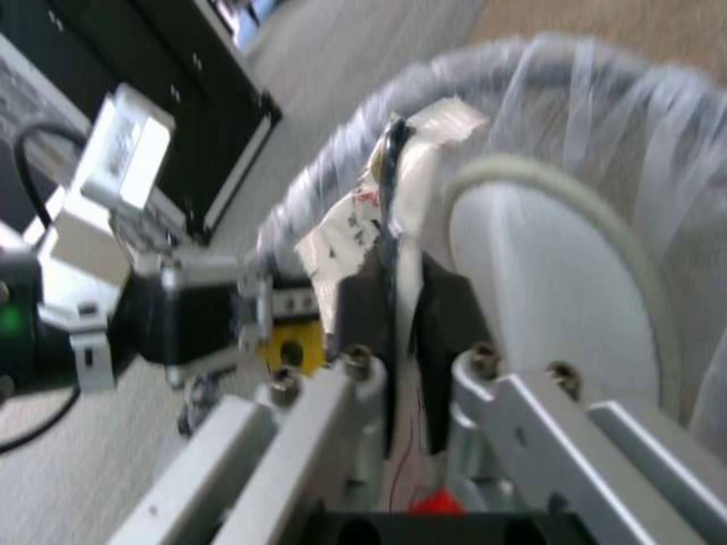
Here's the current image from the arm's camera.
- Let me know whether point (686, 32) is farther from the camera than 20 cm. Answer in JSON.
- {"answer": true}
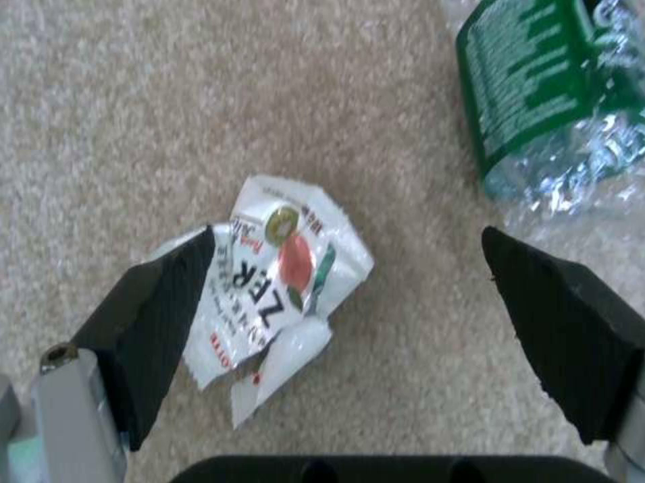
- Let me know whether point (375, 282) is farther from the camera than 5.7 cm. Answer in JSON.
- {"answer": true}
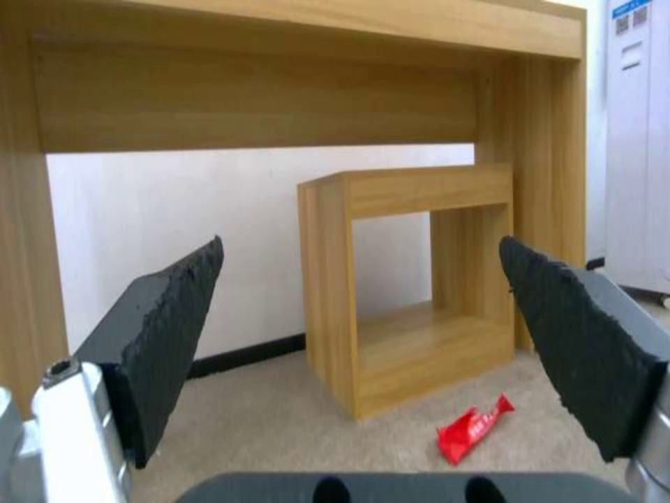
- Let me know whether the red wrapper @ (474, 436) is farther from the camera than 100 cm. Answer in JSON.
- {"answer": false}
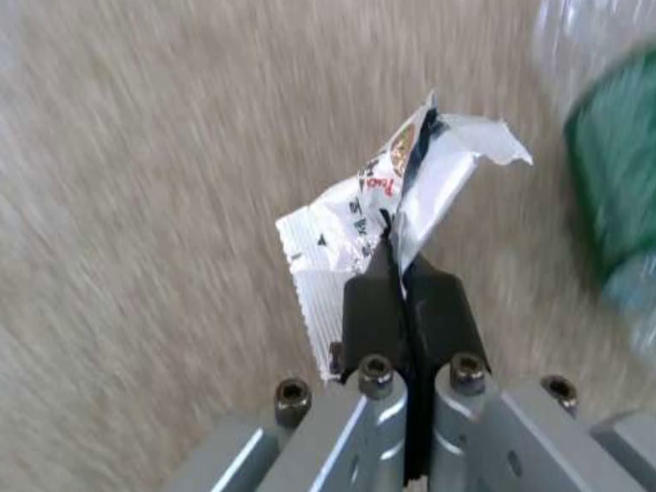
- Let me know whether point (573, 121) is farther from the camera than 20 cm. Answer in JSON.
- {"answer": false}
